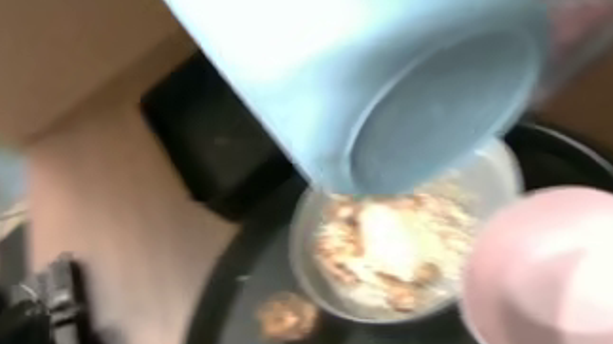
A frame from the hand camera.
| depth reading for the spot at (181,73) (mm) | 787 |
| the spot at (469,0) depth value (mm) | 110 |
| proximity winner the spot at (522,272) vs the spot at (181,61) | spot at (522,272) |
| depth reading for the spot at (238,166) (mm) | 646 |
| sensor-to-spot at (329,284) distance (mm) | 483 |
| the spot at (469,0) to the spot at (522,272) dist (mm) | 327 |
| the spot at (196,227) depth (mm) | 621 |
